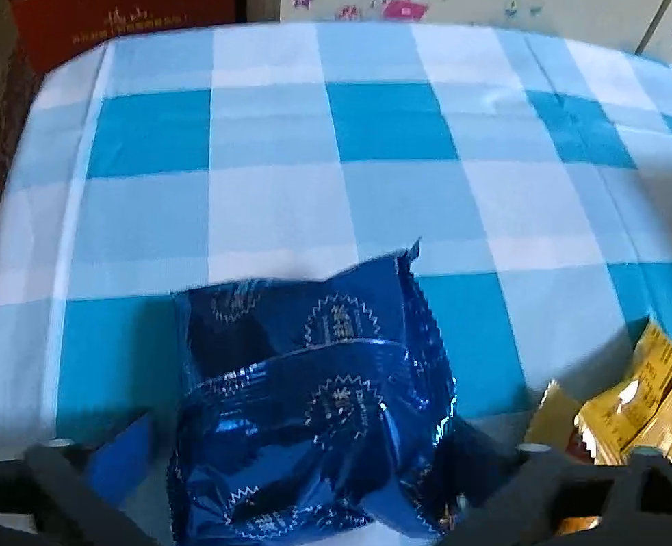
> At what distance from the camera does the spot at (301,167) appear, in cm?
20.9
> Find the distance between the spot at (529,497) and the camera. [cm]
7.6
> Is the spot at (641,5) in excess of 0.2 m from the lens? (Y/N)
Y.
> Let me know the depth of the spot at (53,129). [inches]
8.2
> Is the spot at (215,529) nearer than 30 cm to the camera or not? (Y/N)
Y.
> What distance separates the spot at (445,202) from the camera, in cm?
20.7
